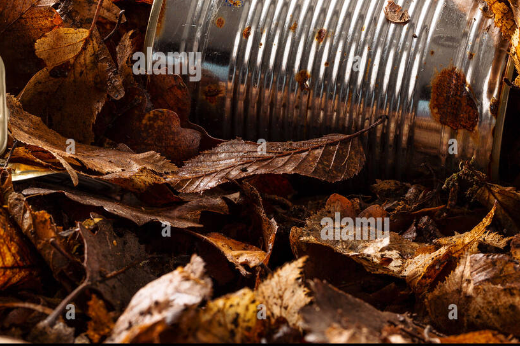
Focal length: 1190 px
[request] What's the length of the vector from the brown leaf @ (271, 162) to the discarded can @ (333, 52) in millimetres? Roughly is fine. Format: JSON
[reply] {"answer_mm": 39}
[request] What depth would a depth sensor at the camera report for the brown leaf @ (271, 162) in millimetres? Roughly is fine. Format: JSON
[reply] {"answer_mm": 339}
